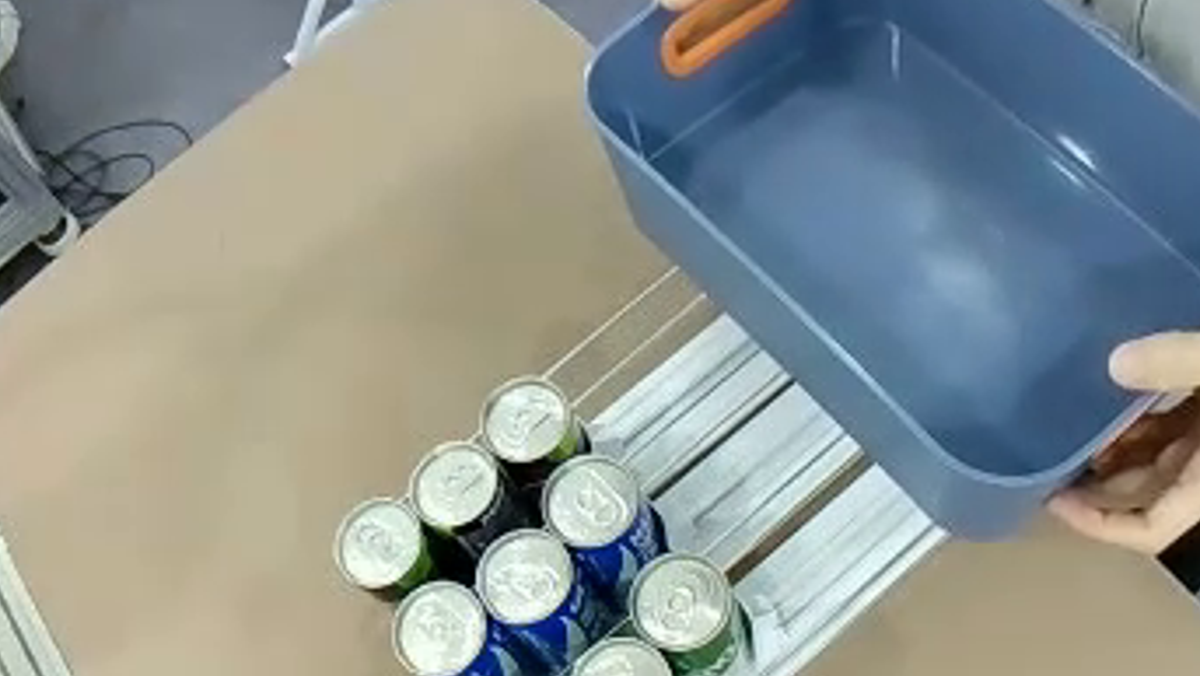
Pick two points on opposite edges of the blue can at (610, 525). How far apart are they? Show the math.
Physical span ≈ 4.8 cm
Endpoints: (572, 553), (646, 500)
Apparent span = √((646 − 572)² + (553 − 500)²) = 91 px
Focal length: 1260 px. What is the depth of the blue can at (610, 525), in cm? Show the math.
Distance from the camera = focal length × physical span ÷ apparent span = 1260 × 4.8 ÷ 91 = 66.5 cm
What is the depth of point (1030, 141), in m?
0.597
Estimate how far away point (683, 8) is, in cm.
57.9
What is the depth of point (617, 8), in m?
2.092
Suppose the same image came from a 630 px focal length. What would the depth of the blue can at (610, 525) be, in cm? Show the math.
Distance from the camera = focal length × physical span ÷ apparent span = 630 × 4.8 ÷ 91 = 33.2 cm
